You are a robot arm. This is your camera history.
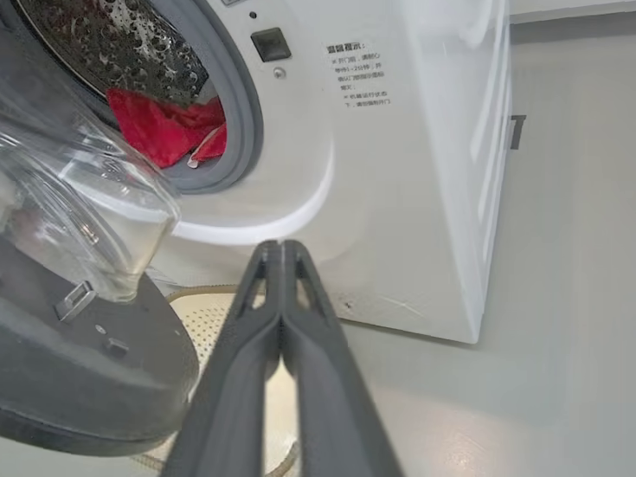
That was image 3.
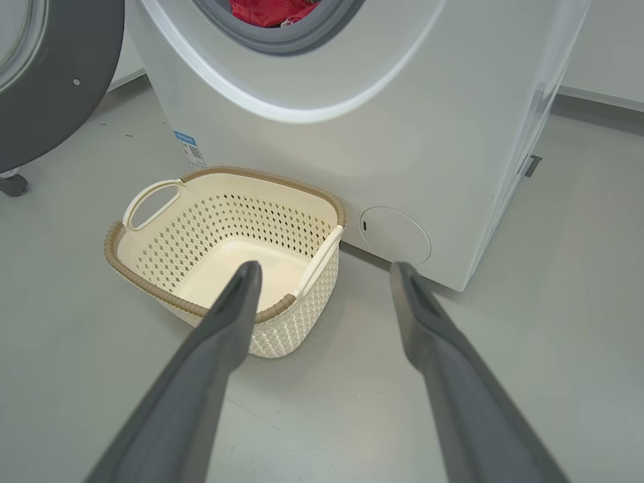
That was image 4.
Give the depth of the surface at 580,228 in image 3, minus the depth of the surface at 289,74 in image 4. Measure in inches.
8.4 inches

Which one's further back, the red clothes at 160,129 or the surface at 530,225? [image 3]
The surface at 530,225

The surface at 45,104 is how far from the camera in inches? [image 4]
16.0 inches

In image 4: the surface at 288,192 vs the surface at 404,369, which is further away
The surface at 288,192

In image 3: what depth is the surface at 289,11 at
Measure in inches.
10.0 inches

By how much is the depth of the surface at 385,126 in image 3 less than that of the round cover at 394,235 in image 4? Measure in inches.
7.0 inches

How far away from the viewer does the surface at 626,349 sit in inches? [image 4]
16.6 inches

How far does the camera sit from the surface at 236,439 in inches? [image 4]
14.7 inches

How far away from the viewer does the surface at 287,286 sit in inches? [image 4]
20.9 inches

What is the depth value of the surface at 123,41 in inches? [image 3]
20.2 inches

